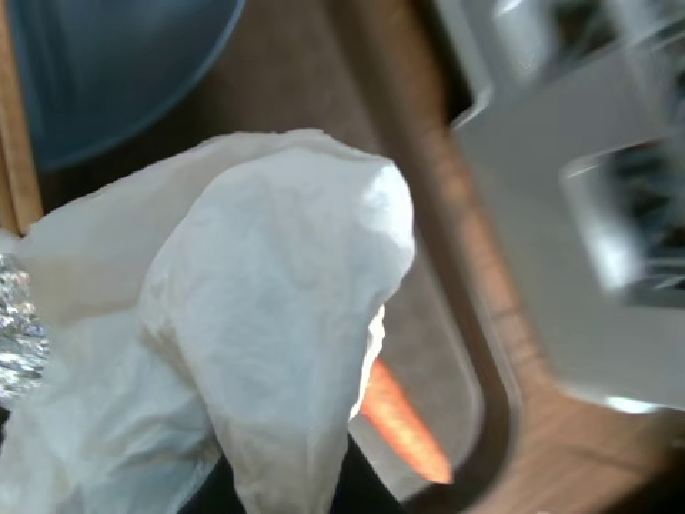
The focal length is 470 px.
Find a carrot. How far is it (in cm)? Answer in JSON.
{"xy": [387, 409], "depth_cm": 20.6}
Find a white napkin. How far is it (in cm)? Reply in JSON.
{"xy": [237, 306], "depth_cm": 9.5}
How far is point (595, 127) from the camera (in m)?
0.166
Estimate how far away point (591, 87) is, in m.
0.162
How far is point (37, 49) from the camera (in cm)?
19.5
